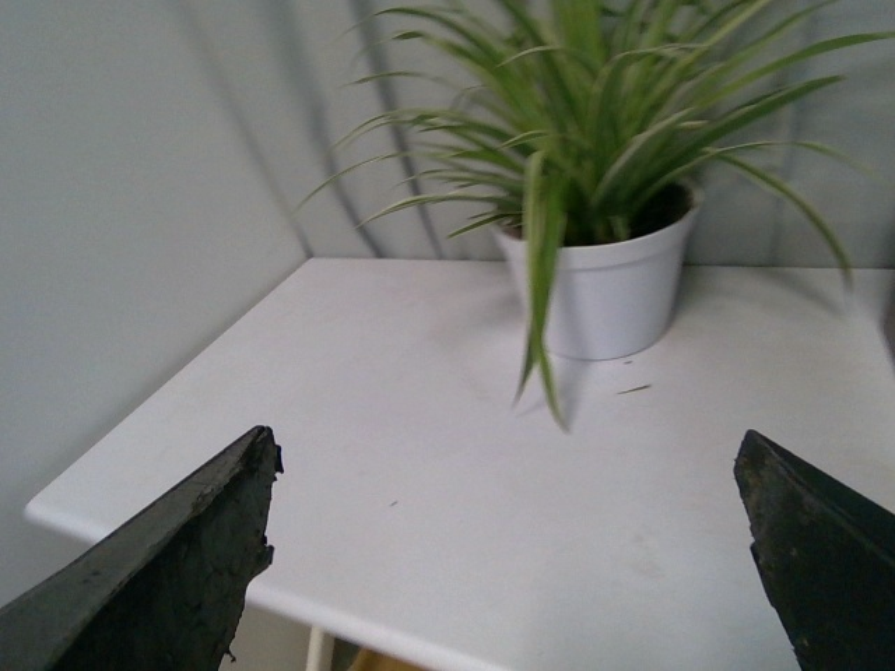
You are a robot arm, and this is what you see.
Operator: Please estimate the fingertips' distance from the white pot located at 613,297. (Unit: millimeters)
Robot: around 398 mm
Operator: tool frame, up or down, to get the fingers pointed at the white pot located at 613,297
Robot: down
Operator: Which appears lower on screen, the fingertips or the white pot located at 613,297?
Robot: the fingertips
